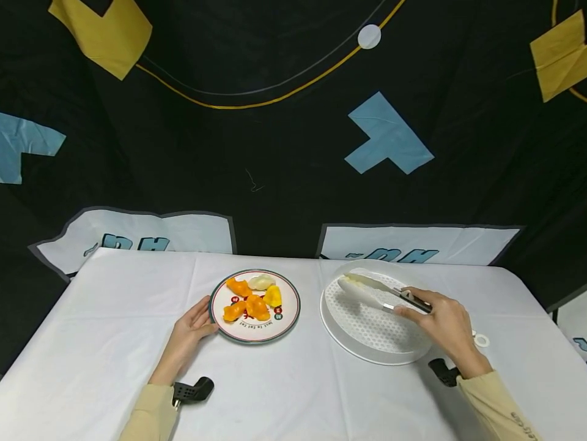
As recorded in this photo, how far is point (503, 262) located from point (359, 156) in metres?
0.508

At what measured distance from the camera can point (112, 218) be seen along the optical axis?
1.987 feet

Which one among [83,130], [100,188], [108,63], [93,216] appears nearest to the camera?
[108,63]

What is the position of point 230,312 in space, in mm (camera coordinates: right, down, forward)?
(-120, 195, 560)

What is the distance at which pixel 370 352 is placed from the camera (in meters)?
0.543

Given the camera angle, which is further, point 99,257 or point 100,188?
point 99,257

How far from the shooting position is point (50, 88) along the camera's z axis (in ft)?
1.399

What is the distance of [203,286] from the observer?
619 millimetres

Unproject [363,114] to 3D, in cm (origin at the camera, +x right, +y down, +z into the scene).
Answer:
(10.1, -17.3, 43.9)

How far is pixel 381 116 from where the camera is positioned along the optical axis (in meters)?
0.441

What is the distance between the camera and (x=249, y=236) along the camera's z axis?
65.6cm

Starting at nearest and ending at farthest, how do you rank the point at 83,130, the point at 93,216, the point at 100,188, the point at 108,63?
1. the point at 108,63
2. the point at 83,130
3. the point at 100,188
4. the point at 93,216

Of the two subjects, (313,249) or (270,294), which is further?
(313,249)

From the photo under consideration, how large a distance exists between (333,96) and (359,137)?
0.280 ft

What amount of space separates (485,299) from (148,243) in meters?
0.759

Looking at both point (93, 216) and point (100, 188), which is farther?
point (93, 216)

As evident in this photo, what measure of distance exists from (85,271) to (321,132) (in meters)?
0.585

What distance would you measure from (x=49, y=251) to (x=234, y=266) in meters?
0.356

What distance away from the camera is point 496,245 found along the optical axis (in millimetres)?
689

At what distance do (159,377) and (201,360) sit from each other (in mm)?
81

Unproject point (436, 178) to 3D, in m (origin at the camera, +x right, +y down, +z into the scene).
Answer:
(0.254, -0.083, 0.543)

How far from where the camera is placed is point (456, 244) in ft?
2.253

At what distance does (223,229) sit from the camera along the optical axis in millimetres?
642
